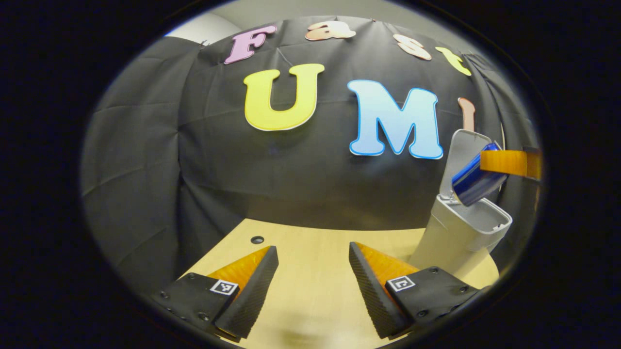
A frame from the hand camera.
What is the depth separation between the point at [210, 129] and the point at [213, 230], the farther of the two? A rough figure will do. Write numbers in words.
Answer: Fourteen centimetres.
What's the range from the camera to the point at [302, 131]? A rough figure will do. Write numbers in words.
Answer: Fifty-four centimetres.
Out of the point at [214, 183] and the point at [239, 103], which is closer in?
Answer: The point at [239, 103].
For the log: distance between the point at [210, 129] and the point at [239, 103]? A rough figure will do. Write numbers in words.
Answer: Twenty centimetres.
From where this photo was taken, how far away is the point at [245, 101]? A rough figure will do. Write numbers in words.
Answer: Fifty-two centimetres.
